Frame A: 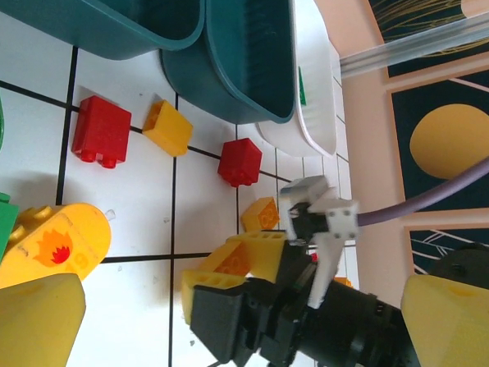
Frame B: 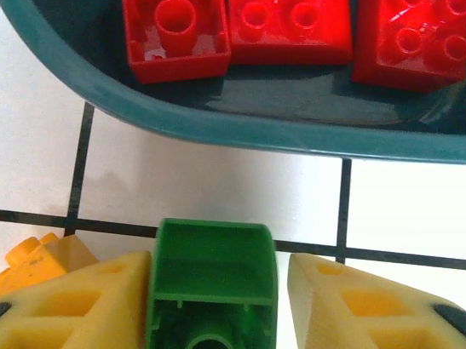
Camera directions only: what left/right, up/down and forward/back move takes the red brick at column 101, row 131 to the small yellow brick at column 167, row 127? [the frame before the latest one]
right: 3.3 cm, up: 1.0 cm, forward: 5.3 cm

